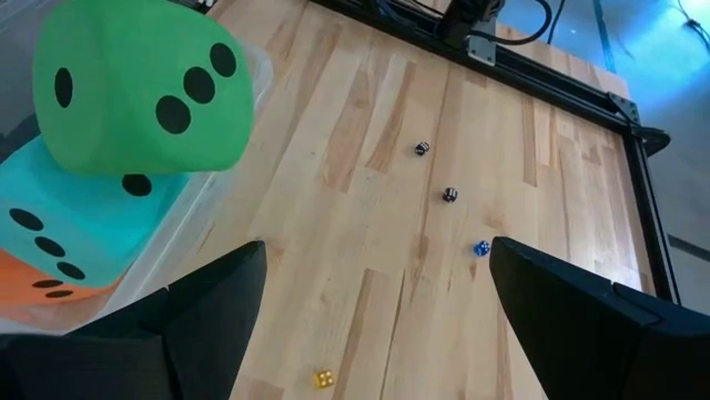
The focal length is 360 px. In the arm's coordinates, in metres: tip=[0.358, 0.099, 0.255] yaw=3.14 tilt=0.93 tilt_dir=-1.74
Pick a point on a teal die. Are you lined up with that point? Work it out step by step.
Teal die: pixel (78, 227)
Going straight down, the gripper lands at: (301, 367)
Offset right in the picture: about -0.137 m
Offset up in the picture: about 0.045 m
Picture right, in the arm's axes = (cos(yaw), sin(yaw)) = (cos(3.14), sin(3.14)) = (-1.000, 0.002)
Picture up, in the arm's axes = (-sin(yaw), cos(yaw)) = (-0.002, -1.000)
Move = offset right * picture right + offset up * picture up = -0.137 * (-1.000, 0.002) + 0.045 * (-0.002, -1.000) = (0.137, -0.045) m
Target = tip + move = (0.358, 0.099) + (0.137, -0.045) = (0.495, 0.054) m
Length of the move = sqrt(0.137^2 + (-0.045)^2) = 0.144 m
Lined up (within 0.02 m)? 0.144 >= 0.02, so no
